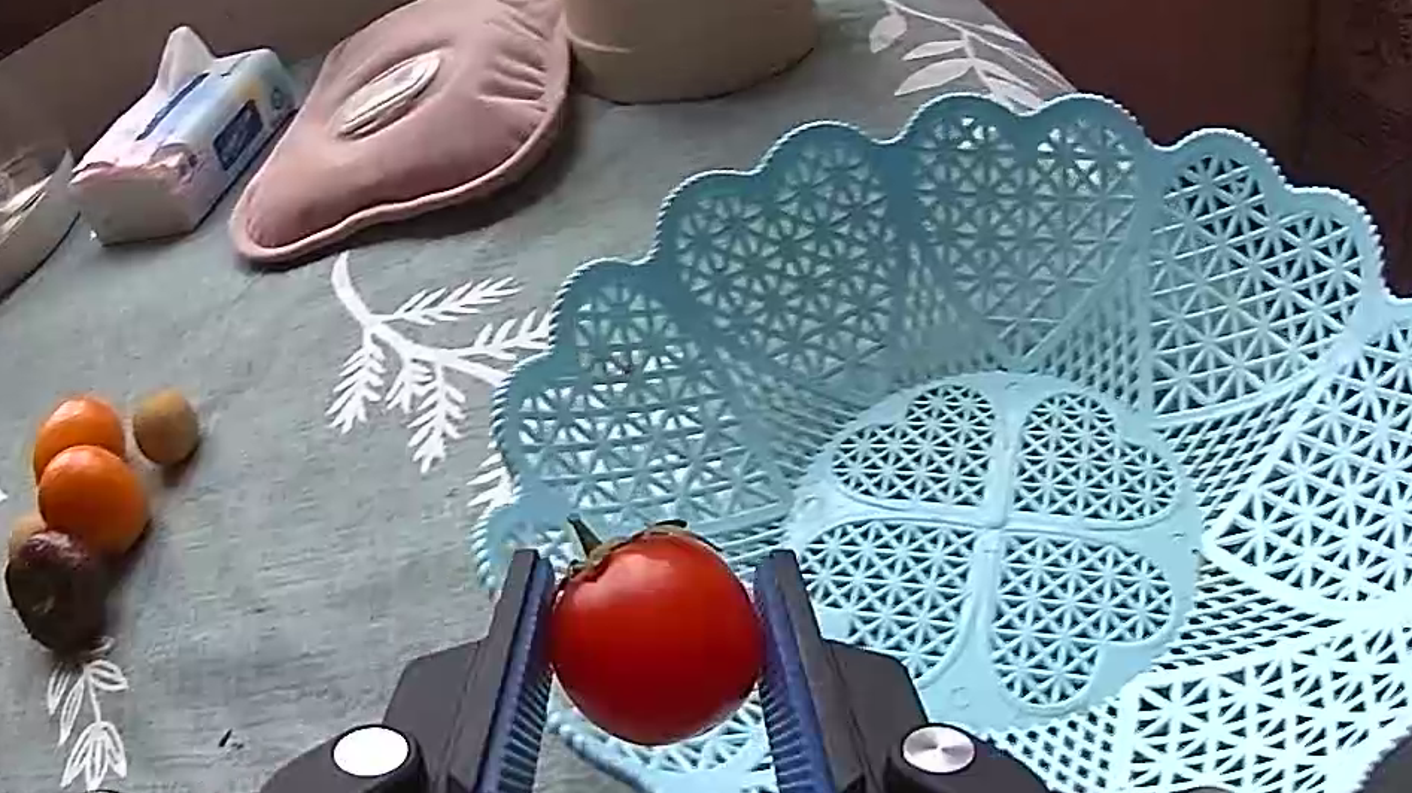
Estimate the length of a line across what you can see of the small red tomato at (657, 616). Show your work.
Actual size ≈ 2.8 cm
Edge pixels: (650, 745), (663, 526)
Apparent size = √((663 - 650)² + (745 - 526)²) = 219 px
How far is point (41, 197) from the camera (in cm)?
50.3
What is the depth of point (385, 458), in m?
0.285
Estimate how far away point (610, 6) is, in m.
0.396
